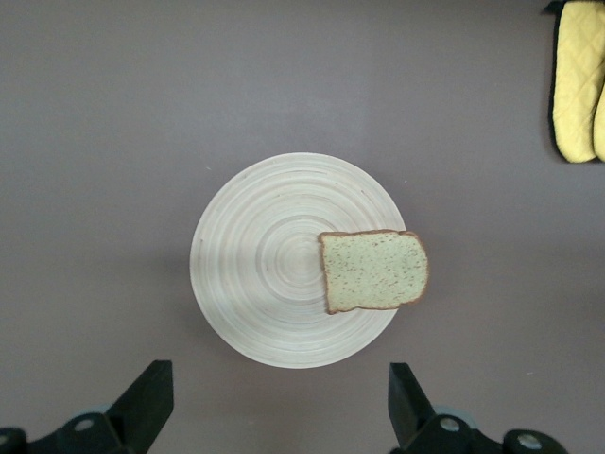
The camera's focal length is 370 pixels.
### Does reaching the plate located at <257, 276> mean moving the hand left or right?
left

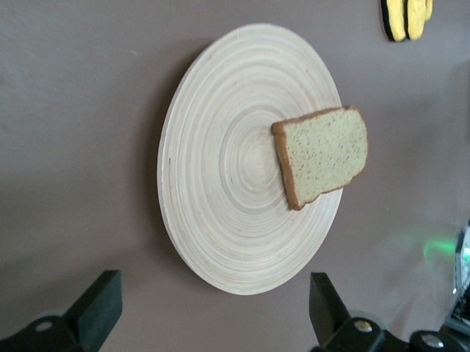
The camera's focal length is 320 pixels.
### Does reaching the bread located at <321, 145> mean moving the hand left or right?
right

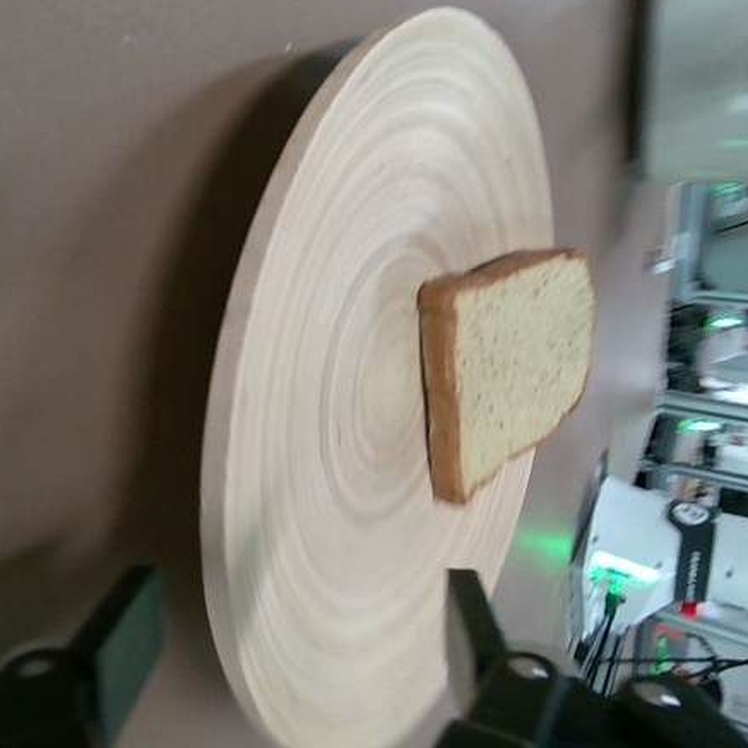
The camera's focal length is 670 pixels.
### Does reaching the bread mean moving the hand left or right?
right

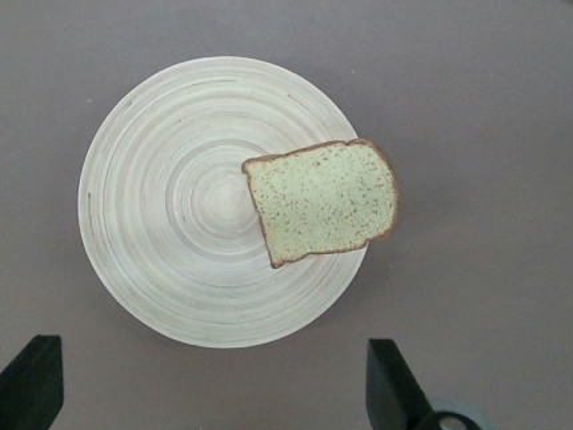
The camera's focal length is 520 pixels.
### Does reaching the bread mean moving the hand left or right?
right

